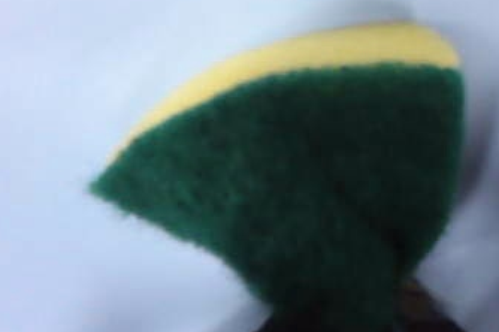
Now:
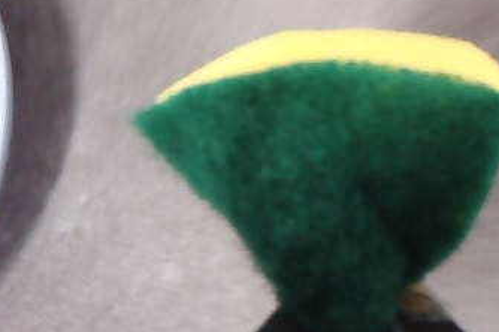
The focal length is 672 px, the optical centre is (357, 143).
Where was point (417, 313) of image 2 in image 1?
on the gripper
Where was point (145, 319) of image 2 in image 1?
hidden
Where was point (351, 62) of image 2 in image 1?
moved
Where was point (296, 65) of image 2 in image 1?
moved
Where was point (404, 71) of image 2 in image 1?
moved
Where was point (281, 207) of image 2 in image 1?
moved
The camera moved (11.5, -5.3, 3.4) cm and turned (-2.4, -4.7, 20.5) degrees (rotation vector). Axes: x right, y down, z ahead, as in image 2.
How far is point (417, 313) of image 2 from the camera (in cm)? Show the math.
Same point in image 1: it moves with the camera, so can't triangulate
Depth by eye ≈ 10.6 cm
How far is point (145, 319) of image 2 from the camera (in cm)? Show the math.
Same point in image 1: hidden, so can't triangulate
Depth by eye ≈ 22.2 cm
